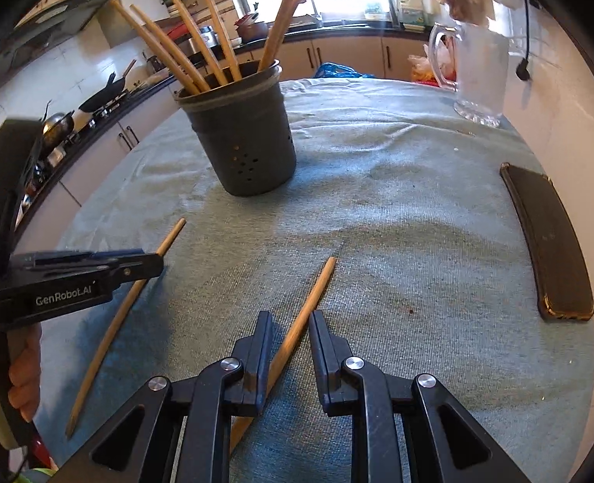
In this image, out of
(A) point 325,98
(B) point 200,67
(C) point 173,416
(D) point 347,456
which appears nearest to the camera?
(C) point 173,416

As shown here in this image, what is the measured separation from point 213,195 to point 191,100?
10.1cm

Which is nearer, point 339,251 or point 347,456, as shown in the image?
point 347,456

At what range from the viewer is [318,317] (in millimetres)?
114

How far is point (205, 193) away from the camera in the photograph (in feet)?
0.72

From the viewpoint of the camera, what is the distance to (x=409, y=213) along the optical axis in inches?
6.23

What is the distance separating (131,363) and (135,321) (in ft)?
0.11

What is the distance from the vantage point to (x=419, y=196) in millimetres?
168

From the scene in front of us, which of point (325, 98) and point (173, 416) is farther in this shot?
point (325, 98)

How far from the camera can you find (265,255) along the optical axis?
0.524 ft

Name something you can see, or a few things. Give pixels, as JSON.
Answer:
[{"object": "black phone", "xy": [544, 237]}, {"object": "glass jug", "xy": [478, 66]}]

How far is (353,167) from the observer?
19.9 cm

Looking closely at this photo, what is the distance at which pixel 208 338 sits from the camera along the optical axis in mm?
130

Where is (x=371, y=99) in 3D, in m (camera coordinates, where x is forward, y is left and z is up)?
(0.297, -0.112, 0.213)

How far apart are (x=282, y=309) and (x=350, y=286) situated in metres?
0.04

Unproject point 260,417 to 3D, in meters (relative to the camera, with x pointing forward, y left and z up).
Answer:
(0.097, 0.018, -0.090)

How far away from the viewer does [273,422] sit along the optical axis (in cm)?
9.5
